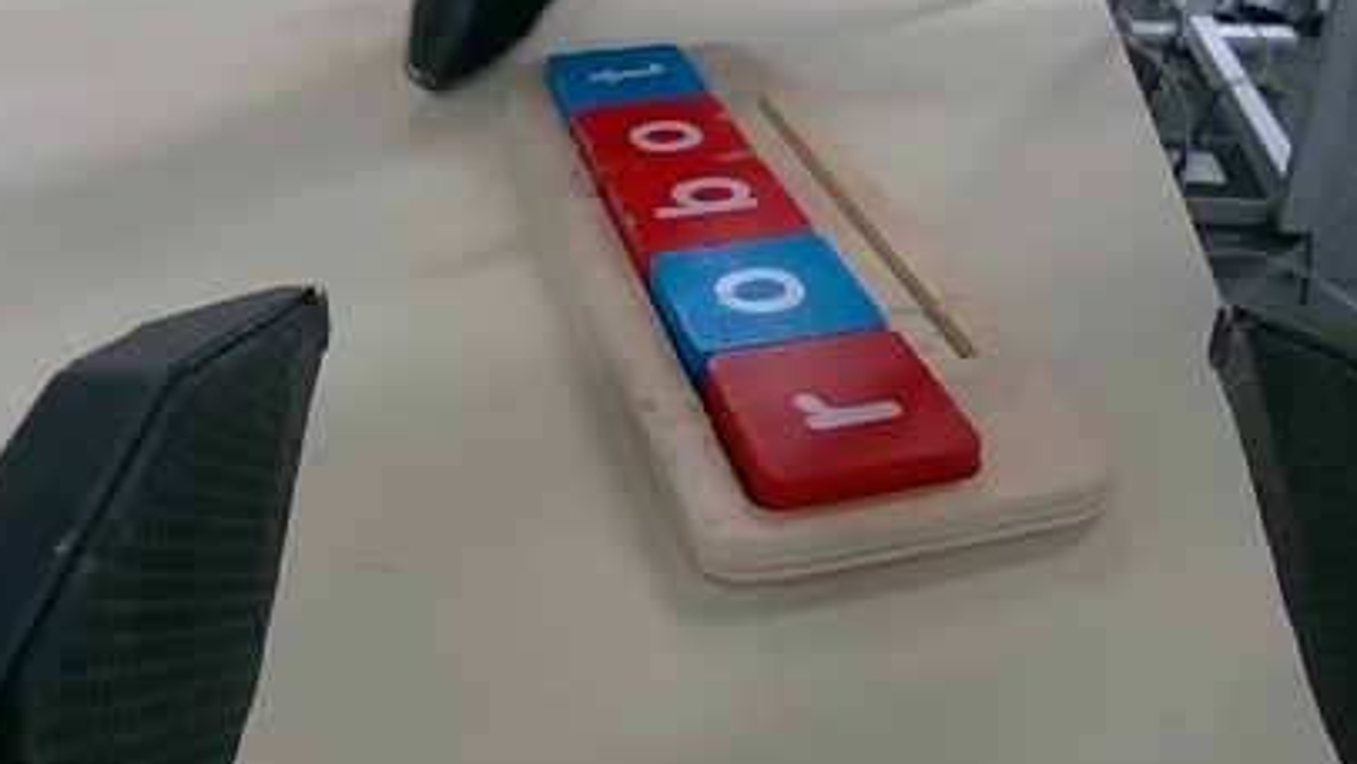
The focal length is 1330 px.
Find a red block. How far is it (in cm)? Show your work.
Position in the image: (822, 420)
Edges: (721, 437), (953, 402)
Apparent size = √((953 - 721)² + (437 - 402)²) = 235 px
Real size ≈ 3.4 cm
Distance = focal length × real size / apparent size = 1330 × 3.4 / 235 = 19.2 cm
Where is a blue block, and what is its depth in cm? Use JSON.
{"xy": [755, 293], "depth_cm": 21.7}
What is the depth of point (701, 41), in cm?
34.4
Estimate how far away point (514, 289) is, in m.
0.247
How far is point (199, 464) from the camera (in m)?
0.075
